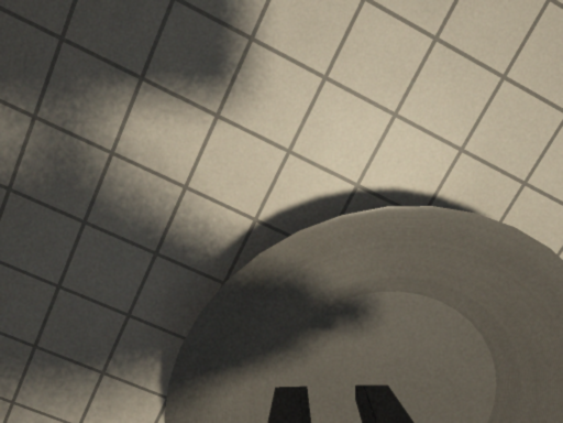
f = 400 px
left-right and up-down from the gripper's centerline to the plate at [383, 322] = 22 millimetres right, 3 millimetres up
measured fingertip distance to the spot at [29, 381] = 110 millimetres
finger-to-spot at [12, 99] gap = 125 millimetres
